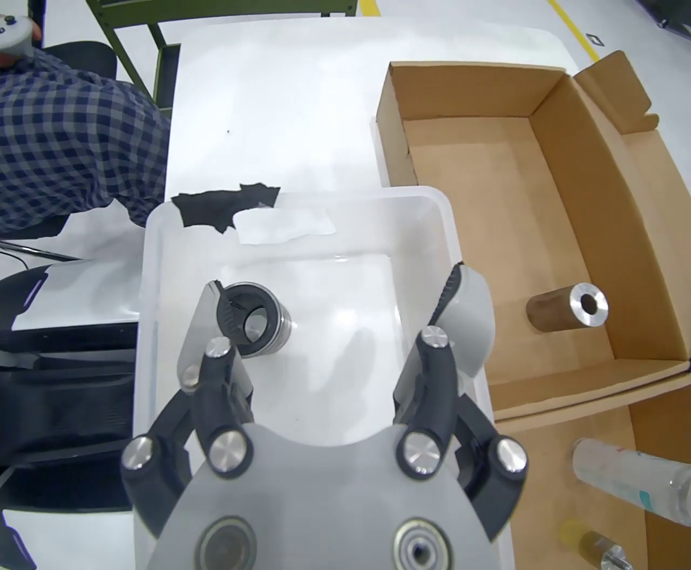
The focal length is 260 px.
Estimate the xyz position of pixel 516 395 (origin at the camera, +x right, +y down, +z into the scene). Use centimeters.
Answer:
(14.3, 9.5, 19.2)

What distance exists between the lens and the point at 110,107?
11.34 inches

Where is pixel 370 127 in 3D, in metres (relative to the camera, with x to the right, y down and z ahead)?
(0.044, -0.177, 0.306)

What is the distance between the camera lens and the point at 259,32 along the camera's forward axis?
0.343 m

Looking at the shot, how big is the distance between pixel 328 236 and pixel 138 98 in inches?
14.24

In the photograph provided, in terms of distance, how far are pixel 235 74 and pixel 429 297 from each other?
1.187 ft

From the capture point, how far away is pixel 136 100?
328mm

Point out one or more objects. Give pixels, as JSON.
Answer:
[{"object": "black bearing", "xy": [261, 323]}]

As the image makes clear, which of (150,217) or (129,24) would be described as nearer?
(150,217)

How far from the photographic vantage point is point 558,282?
25.8 centimetres

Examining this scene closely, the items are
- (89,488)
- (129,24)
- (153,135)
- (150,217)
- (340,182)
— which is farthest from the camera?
(129,24)

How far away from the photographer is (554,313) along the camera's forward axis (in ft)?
0.716

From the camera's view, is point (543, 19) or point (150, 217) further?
point (543, 19)

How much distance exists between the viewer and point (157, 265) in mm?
157

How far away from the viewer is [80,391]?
1.550 ft

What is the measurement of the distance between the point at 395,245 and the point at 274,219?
12.1cm

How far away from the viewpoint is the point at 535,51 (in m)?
0.359

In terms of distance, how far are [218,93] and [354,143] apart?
18.3 centimetres
